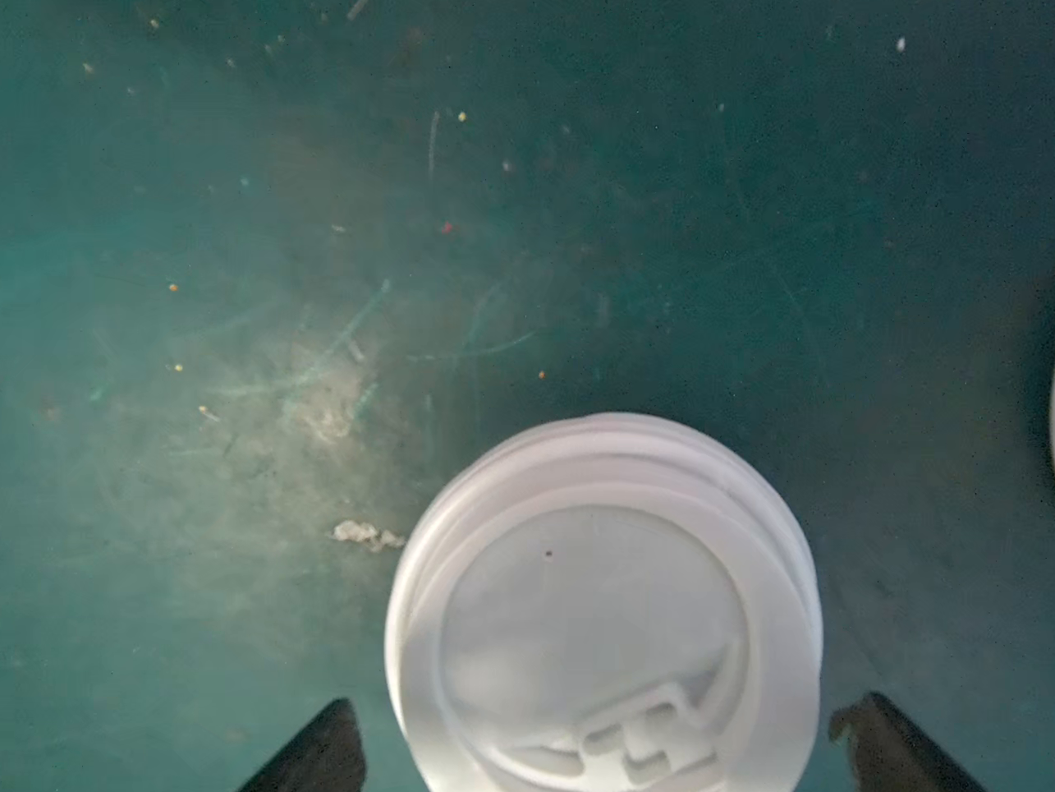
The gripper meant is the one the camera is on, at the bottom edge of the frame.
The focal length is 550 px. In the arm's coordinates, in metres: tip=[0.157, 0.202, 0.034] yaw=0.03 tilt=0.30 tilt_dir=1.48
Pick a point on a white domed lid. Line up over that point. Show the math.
White domed lid: pixel (606, 661)
Going straight down, the gripper lands at: (594, 739)
Gap right in the image ≈ 0.002 m
Gap up in the image ≈ 0.012 m
Image right, in the arm's axes = (cos(yaw), sin(yaw)) = (cos(0.03), sin(0.03)) = (1.000, 0.030)
Image up, in the arm's axes = (-sin(yaw), cos(yaw)) = (-0.030, 1.000)
Move = gap right · image right + gap up · image up = 0.002 · (1.000, 0.030) + 0.012 · (-0.030, 1.000) = (0.002, 0.012) m
Goal = tip + move = (0.157, 0.202) + (0.002, 0.012) = (0.159, 0.214) m
Distance to move = √(0.002² + 0.012²) = 0.012 m
Lined up before moving (within 0.02 m)? 0.012 < 0.02, so yes
